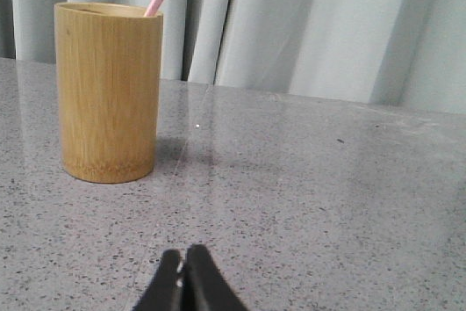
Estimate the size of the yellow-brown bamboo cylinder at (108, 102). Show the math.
Real size ≈ 14.7 cm
Edge pixels: (108, 3), (108, 182)
Size in the image = 182 - 3 = 179 px
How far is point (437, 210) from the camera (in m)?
0.357
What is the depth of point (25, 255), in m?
0.255
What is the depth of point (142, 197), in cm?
32.8
